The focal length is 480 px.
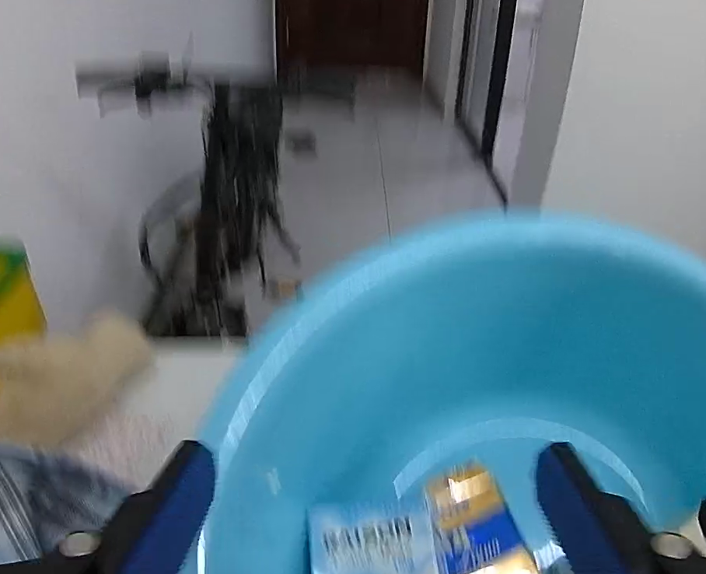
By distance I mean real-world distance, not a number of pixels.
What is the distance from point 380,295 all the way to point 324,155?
238.1 centimetres

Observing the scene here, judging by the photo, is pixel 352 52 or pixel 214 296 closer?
pixel 214 296

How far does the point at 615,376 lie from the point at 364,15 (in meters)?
3.886

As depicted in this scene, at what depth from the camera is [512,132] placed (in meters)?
2.573

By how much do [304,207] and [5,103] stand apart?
143.8cm

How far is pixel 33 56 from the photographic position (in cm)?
71.5

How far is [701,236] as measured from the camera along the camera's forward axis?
1.507 metres

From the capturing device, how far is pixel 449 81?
2976 millimetres

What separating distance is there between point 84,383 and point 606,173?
1549 millimetres

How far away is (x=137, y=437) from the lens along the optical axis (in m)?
0.306

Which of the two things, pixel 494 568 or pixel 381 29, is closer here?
pixel 494 568

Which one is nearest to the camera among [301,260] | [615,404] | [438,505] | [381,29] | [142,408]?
[438,505]

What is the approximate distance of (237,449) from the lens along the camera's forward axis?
0.155 m

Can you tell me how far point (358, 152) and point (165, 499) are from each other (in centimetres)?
255.9

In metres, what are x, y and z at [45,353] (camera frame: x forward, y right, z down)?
(0.309, -0.236, 0.047)

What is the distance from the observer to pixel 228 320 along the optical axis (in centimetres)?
90.9

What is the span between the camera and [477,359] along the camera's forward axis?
245 millimetres

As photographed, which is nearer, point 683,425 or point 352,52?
point 683,425

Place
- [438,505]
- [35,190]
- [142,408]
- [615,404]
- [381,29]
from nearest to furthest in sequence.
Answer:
[438,505] → [615,404] → [142,408] → [35,190] → [381,29]

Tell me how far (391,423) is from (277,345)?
0.272 feet

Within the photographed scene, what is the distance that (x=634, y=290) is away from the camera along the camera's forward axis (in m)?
0.218

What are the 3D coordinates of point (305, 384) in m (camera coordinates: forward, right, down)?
(0.184, -0.019, 0.038)

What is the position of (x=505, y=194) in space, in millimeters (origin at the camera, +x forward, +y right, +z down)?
(2167, 721, -445)
